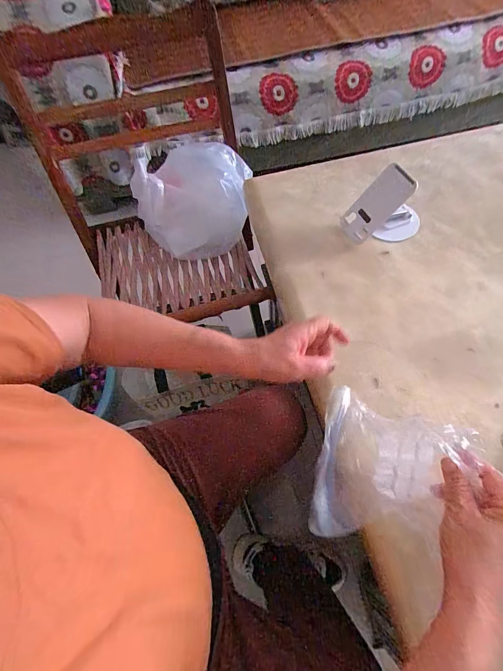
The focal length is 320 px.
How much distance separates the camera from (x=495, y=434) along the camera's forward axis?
389 mm

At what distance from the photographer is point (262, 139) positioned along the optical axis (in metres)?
1.175

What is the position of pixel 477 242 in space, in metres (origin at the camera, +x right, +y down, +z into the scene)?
(0.384, -0.159, 0.548)

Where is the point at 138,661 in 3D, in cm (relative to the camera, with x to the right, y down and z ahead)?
(-7.9, 22.7, 22.4)

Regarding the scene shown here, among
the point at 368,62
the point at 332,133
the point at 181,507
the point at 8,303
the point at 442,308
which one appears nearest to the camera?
the point at 8,303

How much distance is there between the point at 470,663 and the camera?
0.702 feet

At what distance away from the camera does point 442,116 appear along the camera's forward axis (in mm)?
1193

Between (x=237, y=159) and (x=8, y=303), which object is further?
(x=237, y=159)

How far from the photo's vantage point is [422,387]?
1.384ft

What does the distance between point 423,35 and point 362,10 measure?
1.746ft

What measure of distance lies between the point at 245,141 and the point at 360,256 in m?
0.802

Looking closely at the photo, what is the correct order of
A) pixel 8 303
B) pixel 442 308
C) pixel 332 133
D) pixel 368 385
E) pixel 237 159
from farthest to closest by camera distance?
1. pixel 332 133
2. pixel 237 159
3. pixel 442 308
4. pixel 368 385
5. pixel 8 303

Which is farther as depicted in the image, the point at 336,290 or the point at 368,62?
the point at 368,62

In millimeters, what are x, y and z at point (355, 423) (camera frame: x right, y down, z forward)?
(126, 107, 391)

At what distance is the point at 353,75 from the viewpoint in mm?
1051

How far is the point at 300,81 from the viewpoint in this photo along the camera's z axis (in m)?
1.042

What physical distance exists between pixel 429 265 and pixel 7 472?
579mm

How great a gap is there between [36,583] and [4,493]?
0.058m

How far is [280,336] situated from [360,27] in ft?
6.195

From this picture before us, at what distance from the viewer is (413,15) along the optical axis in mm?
1374

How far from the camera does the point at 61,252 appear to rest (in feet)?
2.359

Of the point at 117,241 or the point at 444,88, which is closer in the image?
the point at 117,241

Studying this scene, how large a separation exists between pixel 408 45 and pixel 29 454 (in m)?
1.408
